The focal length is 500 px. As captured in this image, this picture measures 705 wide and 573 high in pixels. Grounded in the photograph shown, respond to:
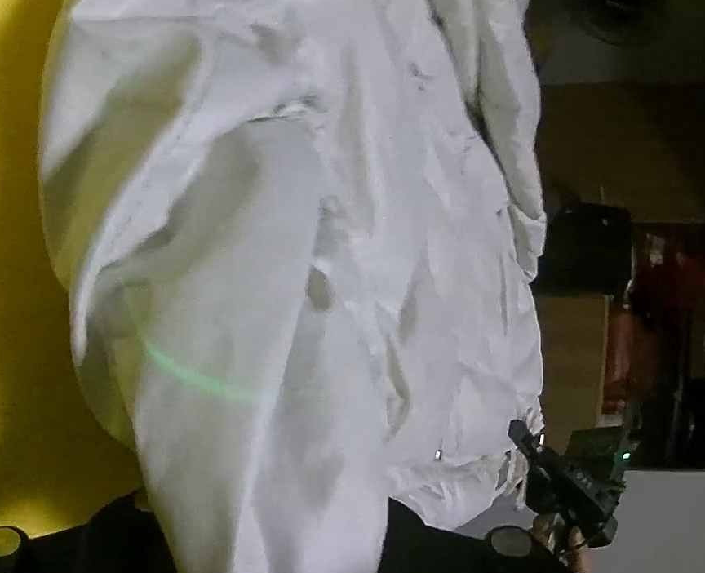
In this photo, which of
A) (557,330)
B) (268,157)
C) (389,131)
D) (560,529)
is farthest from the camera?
(557,330)

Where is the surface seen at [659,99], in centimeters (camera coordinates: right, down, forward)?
(157.5, -87.3, 204.2)

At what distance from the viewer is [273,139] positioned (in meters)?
0.094

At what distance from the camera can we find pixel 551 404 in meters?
1.731

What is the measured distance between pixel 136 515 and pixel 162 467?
0.80 inches

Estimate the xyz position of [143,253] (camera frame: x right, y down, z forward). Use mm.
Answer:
(-34, -5, 77)

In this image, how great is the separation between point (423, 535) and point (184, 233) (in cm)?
6.8

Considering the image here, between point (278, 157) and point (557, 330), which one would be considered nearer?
point (278, 157)

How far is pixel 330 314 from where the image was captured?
0.090 meters

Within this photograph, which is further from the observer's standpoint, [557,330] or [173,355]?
[557,330]

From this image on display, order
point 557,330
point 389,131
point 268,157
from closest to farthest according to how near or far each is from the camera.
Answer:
point 268,157 → point 389,131 → point 557,330

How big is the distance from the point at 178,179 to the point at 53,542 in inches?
2.70

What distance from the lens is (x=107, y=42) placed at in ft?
0.244

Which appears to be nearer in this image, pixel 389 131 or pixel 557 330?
pixel 389 131

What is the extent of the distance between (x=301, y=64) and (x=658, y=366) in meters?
2.261

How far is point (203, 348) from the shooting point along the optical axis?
2.86 inches

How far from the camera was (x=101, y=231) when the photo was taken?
0.237 feet

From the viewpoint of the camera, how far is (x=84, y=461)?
11.5cm

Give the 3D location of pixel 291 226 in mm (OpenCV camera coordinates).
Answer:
(-11, -10, 87)

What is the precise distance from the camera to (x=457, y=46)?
0.306 metres

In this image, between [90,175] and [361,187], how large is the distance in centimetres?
9.5

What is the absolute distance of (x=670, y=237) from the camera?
1829 mm

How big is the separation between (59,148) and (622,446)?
555mm
